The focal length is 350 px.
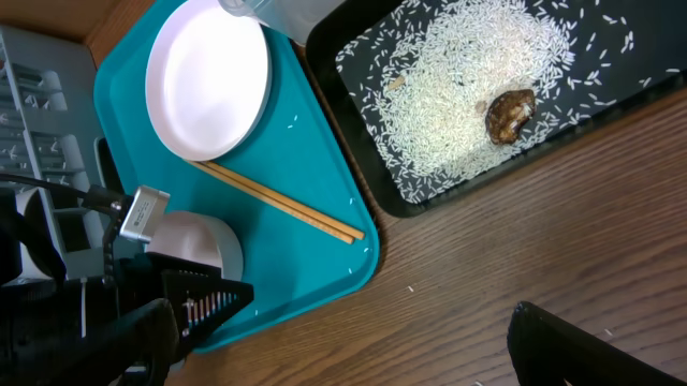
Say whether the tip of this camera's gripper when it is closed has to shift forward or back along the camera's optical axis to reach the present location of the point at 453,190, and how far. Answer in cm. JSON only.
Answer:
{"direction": "forward", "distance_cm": 19.9}

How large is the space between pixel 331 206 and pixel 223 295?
0.415 feet

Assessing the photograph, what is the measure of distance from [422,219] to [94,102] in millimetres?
478

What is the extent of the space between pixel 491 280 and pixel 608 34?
200 millimetres

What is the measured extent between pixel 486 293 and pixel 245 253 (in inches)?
9.94

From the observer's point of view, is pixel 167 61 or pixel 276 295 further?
pixel 167 61

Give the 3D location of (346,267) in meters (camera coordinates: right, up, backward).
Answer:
(0.005, -0.074, -0.340)

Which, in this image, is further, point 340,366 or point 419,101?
point 340,366

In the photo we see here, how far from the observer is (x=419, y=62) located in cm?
30.3

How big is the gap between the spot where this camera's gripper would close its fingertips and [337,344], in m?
0.282

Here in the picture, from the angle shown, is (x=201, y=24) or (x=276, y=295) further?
(x=201, y=24)

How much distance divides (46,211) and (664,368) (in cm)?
58.1

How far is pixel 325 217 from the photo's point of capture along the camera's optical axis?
341 mm

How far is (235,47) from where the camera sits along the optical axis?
0.387 metres

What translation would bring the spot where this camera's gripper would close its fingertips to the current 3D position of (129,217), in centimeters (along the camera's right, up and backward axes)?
(-15.4, 1.6, -15.9)

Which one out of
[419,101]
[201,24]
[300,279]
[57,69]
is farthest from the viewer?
[57,69]

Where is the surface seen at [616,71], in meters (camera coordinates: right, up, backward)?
(0.195, 0.085, -0.244)

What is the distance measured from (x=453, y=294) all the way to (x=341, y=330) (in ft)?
0.389

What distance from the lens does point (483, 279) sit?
11.34 inches

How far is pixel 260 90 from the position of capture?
0.369 m

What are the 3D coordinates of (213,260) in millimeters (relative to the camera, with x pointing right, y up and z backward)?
(-135, -73, -369)

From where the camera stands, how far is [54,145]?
1.399ft

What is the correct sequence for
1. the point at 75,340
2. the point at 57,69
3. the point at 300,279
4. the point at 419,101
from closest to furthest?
1. the point at 75,340
2. the point at 419,101
3. the point at 300,279
4. the point at 57,69

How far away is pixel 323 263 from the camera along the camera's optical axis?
0.350 m

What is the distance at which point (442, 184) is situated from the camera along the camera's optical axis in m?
0.298

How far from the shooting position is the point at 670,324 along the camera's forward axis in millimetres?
237

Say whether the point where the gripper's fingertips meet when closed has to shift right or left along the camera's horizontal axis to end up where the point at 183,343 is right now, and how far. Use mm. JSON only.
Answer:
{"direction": "left", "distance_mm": 115}
